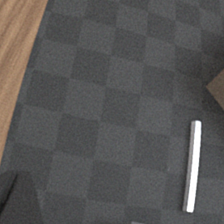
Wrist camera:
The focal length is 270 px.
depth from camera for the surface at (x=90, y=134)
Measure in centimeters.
18.4 cm
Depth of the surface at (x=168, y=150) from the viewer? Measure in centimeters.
19.6 cm
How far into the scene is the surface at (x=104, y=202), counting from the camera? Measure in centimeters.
17.3 cm
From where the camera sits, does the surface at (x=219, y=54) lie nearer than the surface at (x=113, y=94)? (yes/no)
no
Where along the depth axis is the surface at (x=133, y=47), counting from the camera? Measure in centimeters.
21.3 cm
